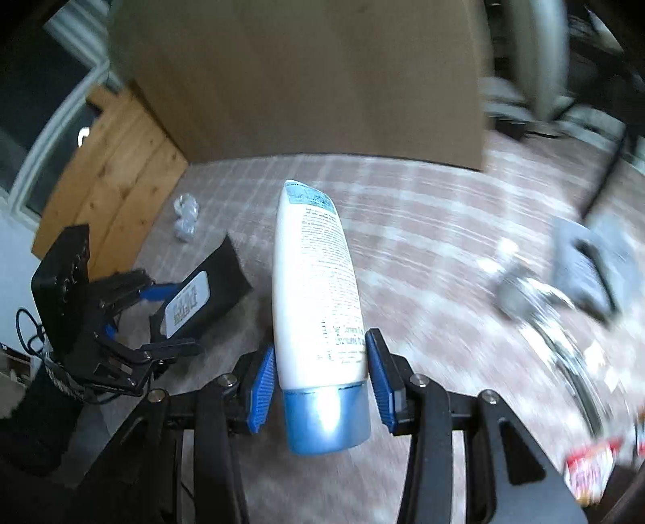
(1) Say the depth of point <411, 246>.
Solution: Approximately 17.8 centimetres.
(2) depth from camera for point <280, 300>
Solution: Approximately 11.1 centimetres.
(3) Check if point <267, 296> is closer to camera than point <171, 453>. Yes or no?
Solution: No.
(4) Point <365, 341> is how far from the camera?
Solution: Approximately 11.0 centimetres.
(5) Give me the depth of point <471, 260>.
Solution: Approximately 15.3 centimetres.
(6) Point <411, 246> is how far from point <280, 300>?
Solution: Approximately 11.3 centimetres.
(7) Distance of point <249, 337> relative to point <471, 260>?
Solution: Approximately 19.2 centimetres.
